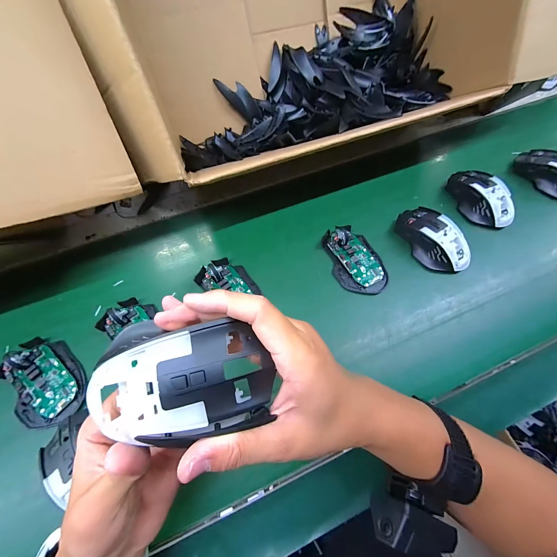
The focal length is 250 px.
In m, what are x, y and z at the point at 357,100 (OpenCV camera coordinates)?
(0.130, -0.295, 0.414)

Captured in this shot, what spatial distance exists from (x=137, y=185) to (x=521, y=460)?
48.5 cm

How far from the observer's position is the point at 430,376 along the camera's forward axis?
0.305m

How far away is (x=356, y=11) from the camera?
443mm

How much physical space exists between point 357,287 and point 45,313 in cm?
43.5

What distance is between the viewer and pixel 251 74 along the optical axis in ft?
1.438

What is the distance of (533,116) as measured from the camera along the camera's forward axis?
1.785ft

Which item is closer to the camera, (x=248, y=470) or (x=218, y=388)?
(x=218, y=388)

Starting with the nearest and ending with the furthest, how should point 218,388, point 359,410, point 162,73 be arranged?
point 218,388 → point 359,410 → point 162,73

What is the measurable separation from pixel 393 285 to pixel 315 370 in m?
0.258

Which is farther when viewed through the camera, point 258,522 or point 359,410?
point 258,522

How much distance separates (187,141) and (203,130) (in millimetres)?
37

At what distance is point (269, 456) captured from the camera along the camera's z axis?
14.3 cm

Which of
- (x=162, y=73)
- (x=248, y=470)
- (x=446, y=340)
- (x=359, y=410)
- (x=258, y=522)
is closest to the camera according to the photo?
(x=359, y=410)

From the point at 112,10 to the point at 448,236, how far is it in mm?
452

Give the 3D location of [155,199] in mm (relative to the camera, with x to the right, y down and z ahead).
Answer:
(-218, -140, 443)

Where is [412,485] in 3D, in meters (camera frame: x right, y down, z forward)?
(0.108, 0.167, 0.201)

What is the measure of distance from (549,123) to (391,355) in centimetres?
65.4

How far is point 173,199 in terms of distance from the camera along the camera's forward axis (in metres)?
0.448

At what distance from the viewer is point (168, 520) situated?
0.247 meters

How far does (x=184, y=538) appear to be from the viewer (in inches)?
9.47

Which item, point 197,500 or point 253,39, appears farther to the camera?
point 253,39

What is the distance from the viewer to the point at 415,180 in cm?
46.1
